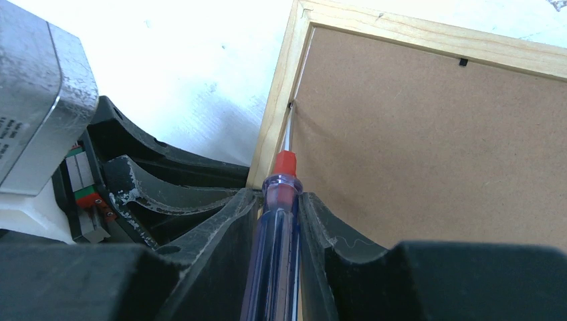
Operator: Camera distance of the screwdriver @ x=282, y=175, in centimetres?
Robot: 14.6 centimetres
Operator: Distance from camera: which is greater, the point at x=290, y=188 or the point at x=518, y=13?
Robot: the point at x=518, y=13
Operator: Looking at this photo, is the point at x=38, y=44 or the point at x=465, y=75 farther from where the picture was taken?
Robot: the point at x=465, y=75
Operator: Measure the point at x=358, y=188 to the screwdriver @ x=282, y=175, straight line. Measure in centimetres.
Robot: 8.6 centimetres
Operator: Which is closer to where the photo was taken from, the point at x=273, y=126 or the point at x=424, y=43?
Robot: the point at x=424, y=43
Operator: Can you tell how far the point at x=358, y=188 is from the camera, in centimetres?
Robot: 21.1 centimetres
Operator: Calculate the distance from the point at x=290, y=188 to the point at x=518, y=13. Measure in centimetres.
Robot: 17.4 centimetres
